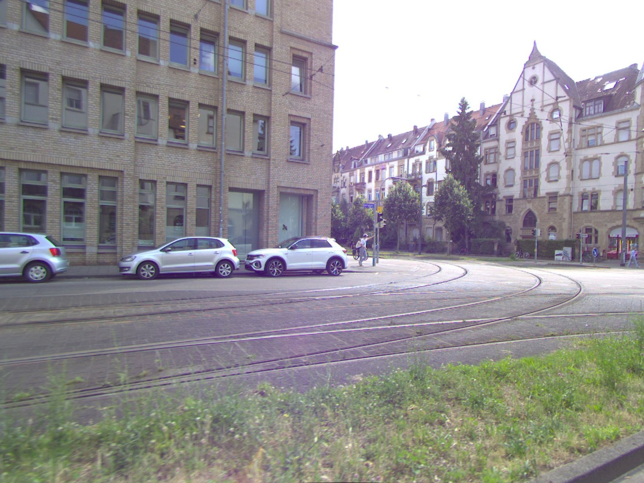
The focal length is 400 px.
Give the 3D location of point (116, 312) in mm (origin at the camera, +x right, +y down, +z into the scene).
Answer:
(-3679, 1231, 7355)

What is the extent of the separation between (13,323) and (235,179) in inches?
521

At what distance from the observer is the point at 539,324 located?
687cm

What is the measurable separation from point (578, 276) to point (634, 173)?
101 feet

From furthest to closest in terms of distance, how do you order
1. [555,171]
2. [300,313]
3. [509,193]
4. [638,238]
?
[509,193], [555,171], [638,238], [300,313]

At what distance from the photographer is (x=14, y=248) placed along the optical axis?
1170 centimetres

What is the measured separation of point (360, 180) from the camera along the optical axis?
78.3m

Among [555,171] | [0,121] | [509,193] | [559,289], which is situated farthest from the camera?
[509,193]

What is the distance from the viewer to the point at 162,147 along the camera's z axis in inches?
694

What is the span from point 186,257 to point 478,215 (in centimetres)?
4560

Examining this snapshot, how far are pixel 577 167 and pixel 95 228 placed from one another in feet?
158

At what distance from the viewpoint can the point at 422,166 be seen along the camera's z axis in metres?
65.1

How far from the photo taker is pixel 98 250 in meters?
16.7

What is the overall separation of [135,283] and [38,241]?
3.16 m

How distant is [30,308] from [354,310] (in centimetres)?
608

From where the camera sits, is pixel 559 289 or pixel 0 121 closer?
pixel 559 289

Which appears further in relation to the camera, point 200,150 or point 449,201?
point 449,201

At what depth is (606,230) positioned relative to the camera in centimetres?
4170

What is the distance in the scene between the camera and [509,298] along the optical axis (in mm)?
10082

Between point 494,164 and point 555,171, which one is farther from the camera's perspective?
point 494,164

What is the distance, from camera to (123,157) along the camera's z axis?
16881 mm

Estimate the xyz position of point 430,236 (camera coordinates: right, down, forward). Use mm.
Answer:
(15600, -624, 55807)

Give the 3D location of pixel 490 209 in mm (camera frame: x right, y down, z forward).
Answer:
(24882, -4583, 57100)
